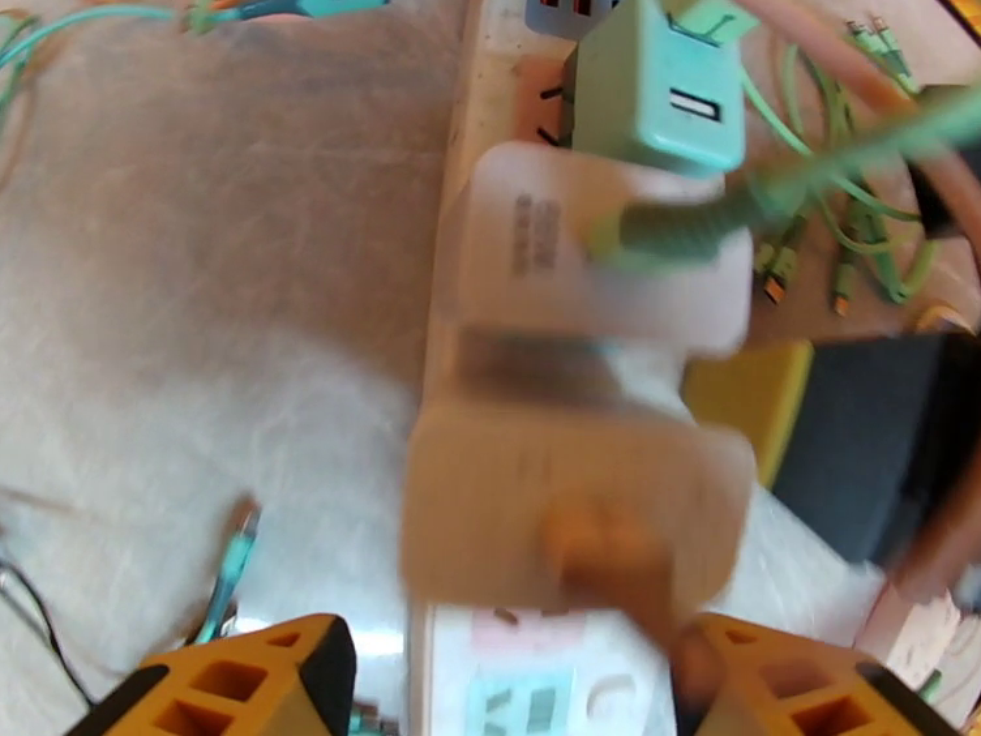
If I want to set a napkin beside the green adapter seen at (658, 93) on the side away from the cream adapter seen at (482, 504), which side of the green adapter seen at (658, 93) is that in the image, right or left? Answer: right
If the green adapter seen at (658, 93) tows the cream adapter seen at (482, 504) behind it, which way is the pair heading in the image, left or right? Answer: right
